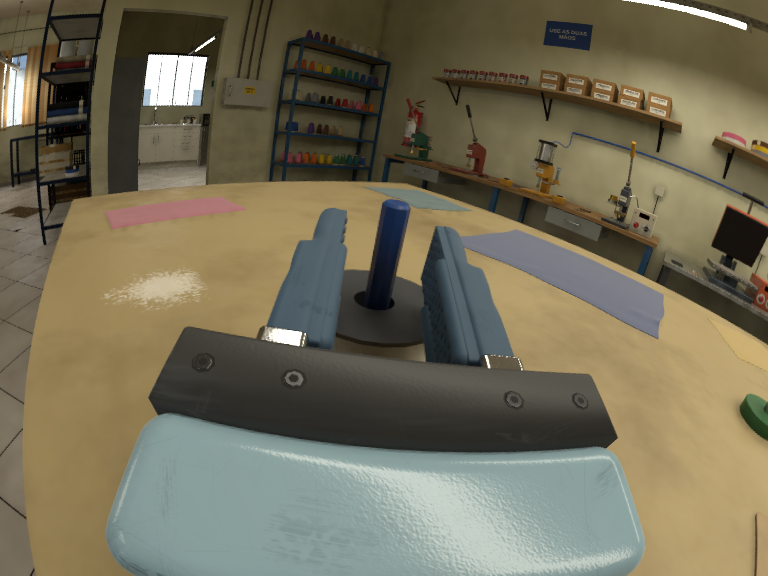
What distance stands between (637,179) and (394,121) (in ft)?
8.527

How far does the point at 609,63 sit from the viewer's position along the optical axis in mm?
1919

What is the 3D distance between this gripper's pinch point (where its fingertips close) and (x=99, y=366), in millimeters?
233

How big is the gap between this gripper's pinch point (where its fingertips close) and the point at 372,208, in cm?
65.8

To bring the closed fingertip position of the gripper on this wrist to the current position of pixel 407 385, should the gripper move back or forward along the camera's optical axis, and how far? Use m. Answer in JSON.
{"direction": "back", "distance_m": 0.088}

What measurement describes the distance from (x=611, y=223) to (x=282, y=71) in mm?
3218

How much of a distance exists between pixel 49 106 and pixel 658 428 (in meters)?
3.782

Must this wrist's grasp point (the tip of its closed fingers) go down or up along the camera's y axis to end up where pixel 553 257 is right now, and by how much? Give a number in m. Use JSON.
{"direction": "up", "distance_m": 0.047}

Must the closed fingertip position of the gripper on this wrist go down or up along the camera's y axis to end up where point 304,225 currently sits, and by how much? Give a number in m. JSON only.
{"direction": "up", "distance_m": 0.089}

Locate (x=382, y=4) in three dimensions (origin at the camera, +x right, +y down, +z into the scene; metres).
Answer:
(-0.018, -3.407, 3.253)

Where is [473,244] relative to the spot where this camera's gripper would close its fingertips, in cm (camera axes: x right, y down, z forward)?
(17.1, -6.5, 50.3)

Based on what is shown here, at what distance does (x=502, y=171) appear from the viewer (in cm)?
285.5

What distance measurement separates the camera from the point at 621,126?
2014 mm

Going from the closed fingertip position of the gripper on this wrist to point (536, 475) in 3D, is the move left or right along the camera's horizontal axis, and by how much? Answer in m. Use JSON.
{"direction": "right", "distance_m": 0.026}

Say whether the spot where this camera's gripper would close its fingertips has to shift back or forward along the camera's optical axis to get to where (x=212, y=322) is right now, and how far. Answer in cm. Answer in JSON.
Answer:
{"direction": "forward", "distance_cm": 13.2}

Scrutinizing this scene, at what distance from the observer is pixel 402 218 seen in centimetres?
13.9

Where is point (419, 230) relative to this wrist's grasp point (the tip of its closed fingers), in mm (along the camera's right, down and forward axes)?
(69, -94, 527)

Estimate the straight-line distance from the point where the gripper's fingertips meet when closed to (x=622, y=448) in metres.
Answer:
0.246

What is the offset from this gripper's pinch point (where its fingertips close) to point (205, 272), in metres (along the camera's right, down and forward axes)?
(-0.206, 0.001, 0.214)

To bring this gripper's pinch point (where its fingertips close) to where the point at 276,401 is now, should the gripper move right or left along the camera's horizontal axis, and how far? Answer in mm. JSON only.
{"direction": "left", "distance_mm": 19}
